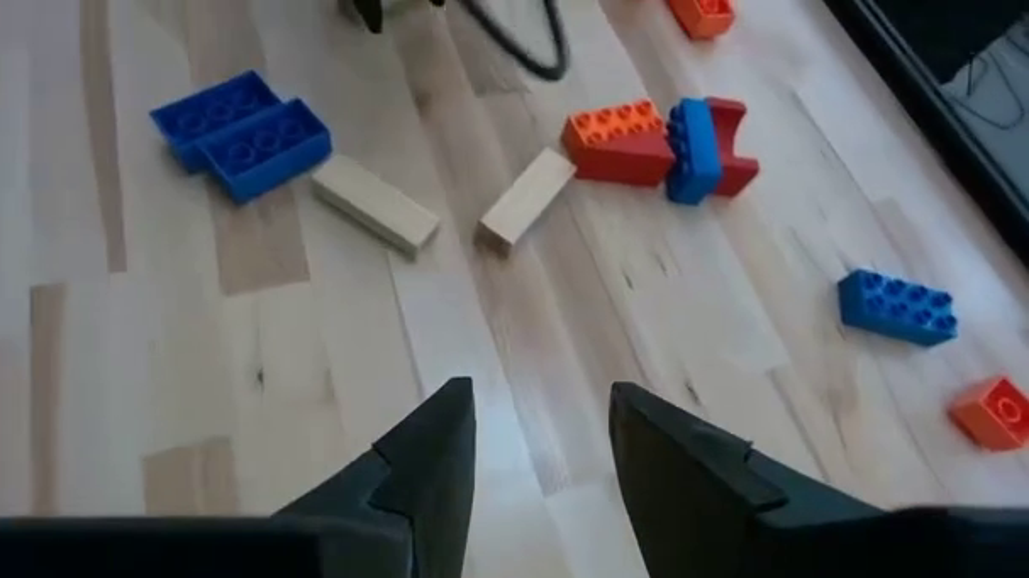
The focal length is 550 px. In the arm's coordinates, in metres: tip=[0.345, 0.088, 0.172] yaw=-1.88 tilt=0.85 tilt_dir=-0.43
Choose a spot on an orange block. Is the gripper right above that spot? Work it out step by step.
Orange block: pixel (989, 412)
Going straight down, the gripper lands at: (468, 513)
Error right in the picture ≈ 0.299 m
Error up in the picture ≈ 0.057 m
Picture right, in the arm's axes = (cos(yaw), sin(yaw)) = (cos(-1.88), sin(-1.88)) = (-0.304, -0.953)
Picture up, in the arm's axes = (-sin(yaw), cos(yaw)) = (0.953, -0.304)
Move = error right * picture right + error up * picture up = 0.299 * (-0.304, -0.953) + 0.057 * (0.953, -0.304) = (-0.037, -0.302) m
New position = tip + move = (0.345, 0.088) + (-0.037, -0.302) = (0.308, -0.214) m
Length of the move = sqrt((-0.037)^2 + (-0.302)^2) = 0.304 m
Lined up (within 0.02 m)? 0.304 >= 0.02, so no
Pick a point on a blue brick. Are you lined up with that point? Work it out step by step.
Blue brick: pixel (270, 146)
Going straight down, the gripper lands at: (468, 513)
Error right in the picture ≈ -0.122 m
Error up in the picture ≈ 0.195 m
Picture right, in the arm's axes = (cos(yaw), sin(yaw)) = (cos(-1.88), sin(-1.88)) = (-0.304, -0.953)
Picture up, in the arm's axes = (-sin(yaw), cos(yaw)) = (0.953, -0.304)
Move = error right * picture right + error up * picture up = -0.122 * (-0.304, -0.953) + 0.195 * (0.953, -0.304) = (0.223, 0.057) m
New position = tip + move = (0.345, 0.088) + (0.223, 0.057) = (0.568, 0.145) m
Length of the move = sqrt(0.223^2 + 0.057^2) = 0.230 m
Lined up (within 0.02 m)? 0.230 >= 0.02, so no
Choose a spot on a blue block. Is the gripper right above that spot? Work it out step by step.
Blue block: pixel (895, 307)
Going straight down, the gripper lands at: (468, 513)
Error right in the picture ≈ 0.260 m
Error up in the picture ≈ 0.121 m
Picture right, in the arm's axes = (cos(yaw), sin(yaw)) = (cos(-1.88), sin(-1.88)) = (-0.304, -0.953)
Picture up, in the arm's axes = (-sin(yaw), cos(yaw)) = (0.953, -0.304)
Move = error right * picture right + error up * picture up = 0.260 * (-0.304, -0.953) + 0.121 * (0.953, -0.304) = (0.036, -0.285) m
New position = tip + move = (0.345, 0.088) + (0.036, -0.285) = (0.381, -0.197) m
Length of the move = sqrt(0.036^2 + (-0.285)^2) = 0.287 m
Lined up (within 0.02 m)? 0.287 >= 0.02, so no
